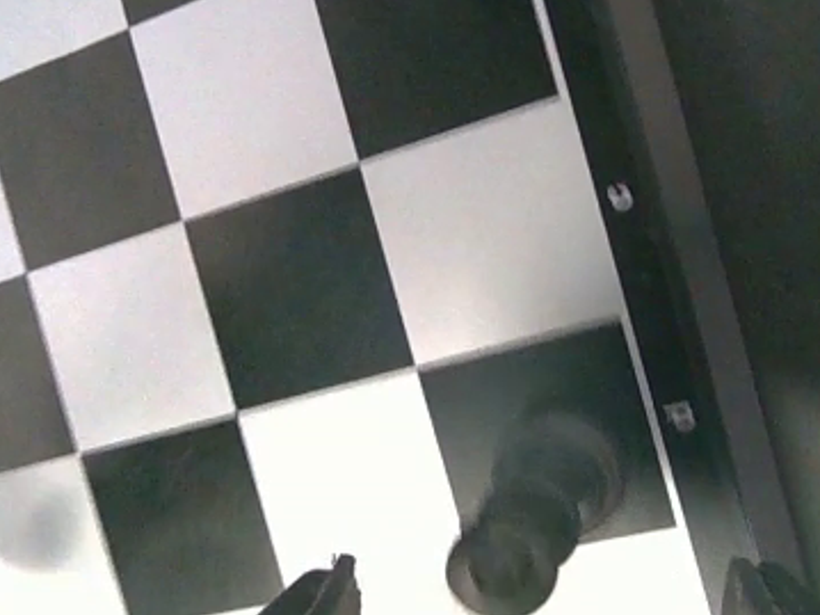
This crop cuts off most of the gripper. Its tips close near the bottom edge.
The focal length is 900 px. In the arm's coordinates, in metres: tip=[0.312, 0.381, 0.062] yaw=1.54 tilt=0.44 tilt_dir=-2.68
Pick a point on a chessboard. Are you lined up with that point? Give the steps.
Chessboard: pixel (202, 243)
Spot straight below the gripper: (542, 613)
Error right in the picture ~ -0.061 m
Error up in the picture ~ 0.039 m
Picture right, in the arm's axes = (cos(yaw), sin(yaw)) = (cos(1.54), sin(1.54)) = (0.031, 1.000)
Picture up, in the arm's axes = (-sin(yaw), cos(yaw)) = (-1.000, 0.031)
Move = error right * picture right + error up * picture up = -0.061 * (0.031, 1.000) + 0.039 * (-1.000, 0.031) = (-0.041, -0.060) m
Target = tip + move = (0.312, 0.381) + (-0.041, -0.060) = (0.271, 0.321) m
Distance to move = sqrt((-0.041)**2 + (-0.060)**2) = 0.073 m
Lined up (within 0.02 m)? 0.073 >= 0.02, so no
